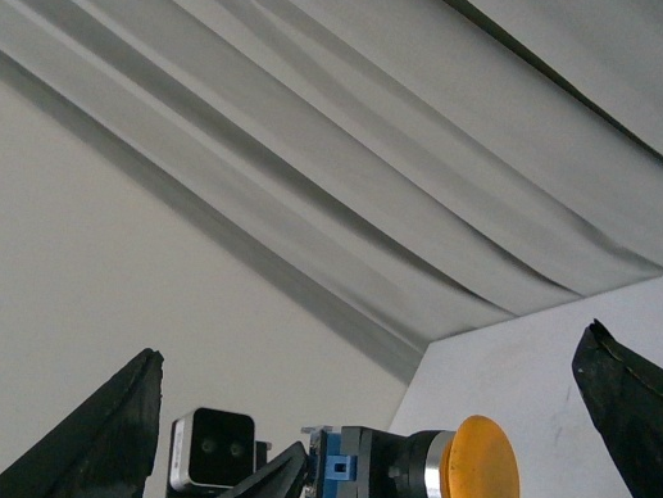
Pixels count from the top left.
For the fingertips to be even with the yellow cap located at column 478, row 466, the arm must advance 2.1 centimeters.
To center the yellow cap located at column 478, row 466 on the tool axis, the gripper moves 4.3 centimeters to the right and 6.6 centimeters down.
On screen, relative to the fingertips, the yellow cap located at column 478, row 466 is lower.
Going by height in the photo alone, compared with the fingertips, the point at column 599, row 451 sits lower.
